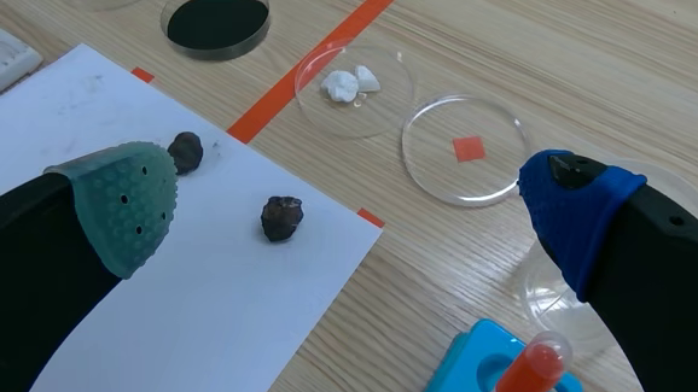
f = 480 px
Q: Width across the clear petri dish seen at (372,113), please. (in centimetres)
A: 9.1 centimeters
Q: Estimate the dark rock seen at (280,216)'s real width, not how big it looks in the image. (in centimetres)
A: 2.4 centimeters
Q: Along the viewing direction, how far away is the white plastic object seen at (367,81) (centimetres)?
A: 35.7 centimeters
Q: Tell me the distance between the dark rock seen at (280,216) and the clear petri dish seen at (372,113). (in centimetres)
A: 10.9 centimeters
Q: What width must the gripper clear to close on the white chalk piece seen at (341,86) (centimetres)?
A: 2.6 centimeters
